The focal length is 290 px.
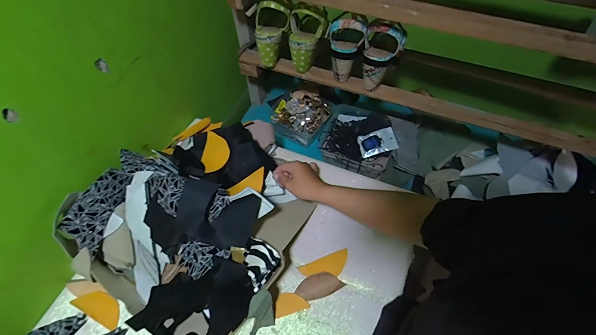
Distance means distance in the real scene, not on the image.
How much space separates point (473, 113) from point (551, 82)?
210 millimetres

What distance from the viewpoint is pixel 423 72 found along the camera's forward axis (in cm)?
93.1

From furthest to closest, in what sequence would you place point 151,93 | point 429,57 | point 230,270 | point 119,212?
point 429,57 > point 151,93 > point 119,212 > point 230,270

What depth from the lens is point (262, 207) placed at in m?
0.511

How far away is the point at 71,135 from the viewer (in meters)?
0.487

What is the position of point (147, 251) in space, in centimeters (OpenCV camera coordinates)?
(-26.9, 15.0, 52.5)

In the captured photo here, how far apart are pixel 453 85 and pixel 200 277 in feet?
2.958

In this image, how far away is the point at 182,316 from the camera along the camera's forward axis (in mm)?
444

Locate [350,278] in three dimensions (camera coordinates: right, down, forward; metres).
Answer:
(0.103, 0.219, 0.578)

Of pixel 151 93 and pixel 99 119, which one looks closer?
pixel 99 119

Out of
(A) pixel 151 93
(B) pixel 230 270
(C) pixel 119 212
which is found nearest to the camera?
(B) pixel 230 270

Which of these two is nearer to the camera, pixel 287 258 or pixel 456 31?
pixel 456 31

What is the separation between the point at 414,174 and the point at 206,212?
576 mm

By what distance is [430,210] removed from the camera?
0.414m

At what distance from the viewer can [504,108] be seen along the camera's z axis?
91.5 centimetres

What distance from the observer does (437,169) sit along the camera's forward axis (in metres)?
0.828

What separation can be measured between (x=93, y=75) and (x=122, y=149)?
0.504 ft

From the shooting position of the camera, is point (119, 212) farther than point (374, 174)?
No

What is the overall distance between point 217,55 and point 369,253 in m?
0.608

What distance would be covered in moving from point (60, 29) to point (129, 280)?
42.8cm

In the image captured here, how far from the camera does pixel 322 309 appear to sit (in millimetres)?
548

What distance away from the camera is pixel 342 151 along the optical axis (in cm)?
82.2

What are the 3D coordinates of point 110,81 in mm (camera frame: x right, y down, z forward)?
(-325, -149, 507)
